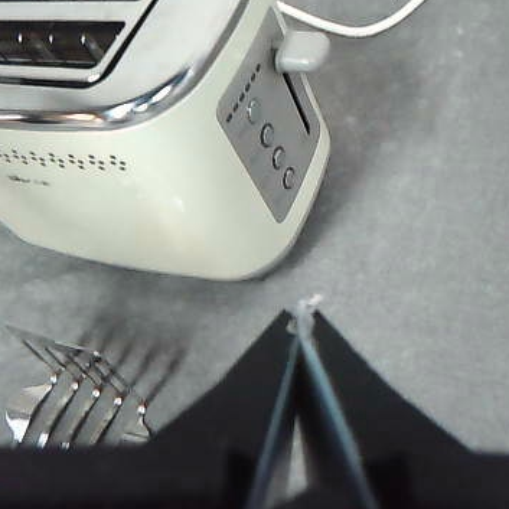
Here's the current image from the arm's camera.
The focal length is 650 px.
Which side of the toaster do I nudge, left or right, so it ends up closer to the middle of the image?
Left
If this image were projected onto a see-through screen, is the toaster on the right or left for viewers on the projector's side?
Left
